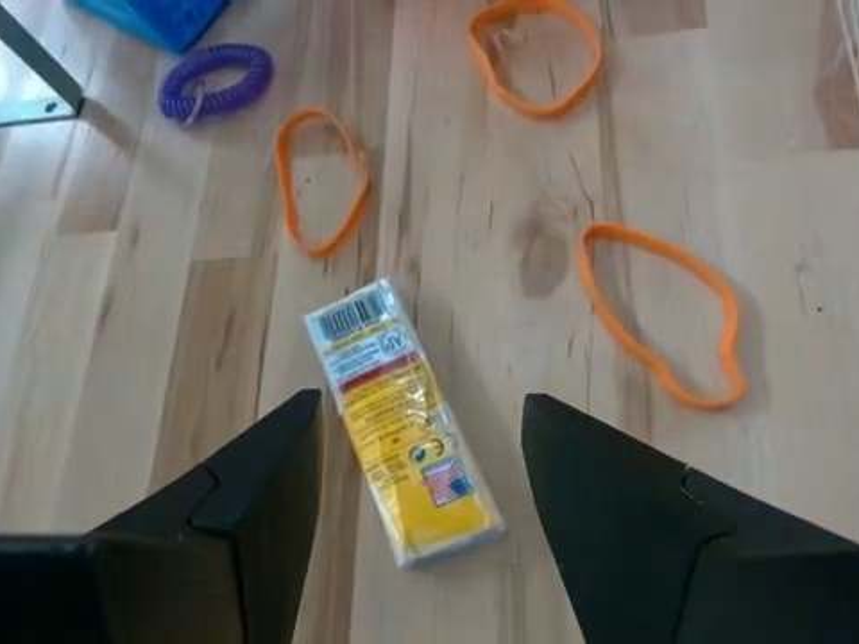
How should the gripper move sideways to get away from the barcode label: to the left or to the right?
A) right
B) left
A) right
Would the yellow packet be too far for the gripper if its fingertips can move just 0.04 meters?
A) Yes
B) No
A) Yes
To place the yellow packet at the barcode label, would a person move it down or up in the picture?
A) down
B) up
B) up
